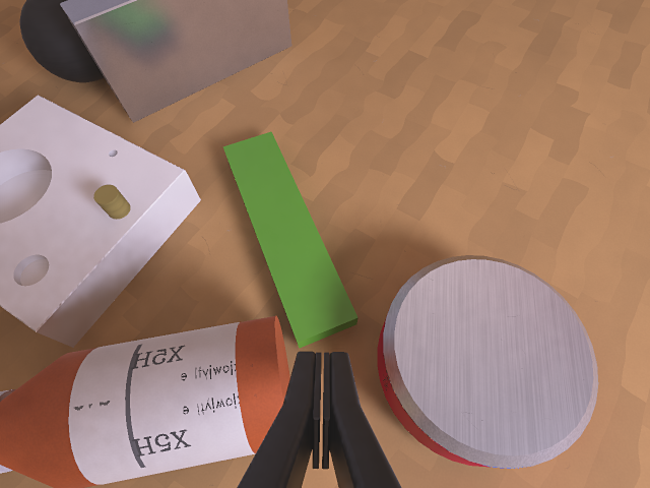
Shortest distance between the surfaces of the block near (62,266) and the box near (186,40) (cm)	2.6
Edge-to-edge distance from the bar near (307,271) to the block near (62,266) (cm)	2.3
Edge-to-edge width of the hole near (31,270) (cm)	1.6
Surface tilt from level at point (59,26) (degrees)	48
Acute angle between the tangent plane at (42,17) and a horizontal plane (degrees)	35
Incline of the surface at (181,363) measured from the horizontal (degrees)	16
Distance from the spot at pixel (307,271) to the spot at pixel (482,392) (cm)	9.5
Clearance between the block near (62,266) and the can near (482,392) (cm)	12.7
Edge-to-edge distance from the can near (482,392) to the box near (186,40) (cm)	19.8
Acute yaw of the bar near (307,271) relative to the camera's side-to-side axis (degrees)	68
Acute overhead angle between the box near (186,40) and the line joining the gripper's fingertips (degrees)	37
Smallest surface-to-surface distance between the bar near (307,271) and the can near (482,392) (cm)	1.2
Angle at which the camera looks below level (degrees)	62
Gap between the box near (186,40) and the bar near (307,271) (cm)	6.4
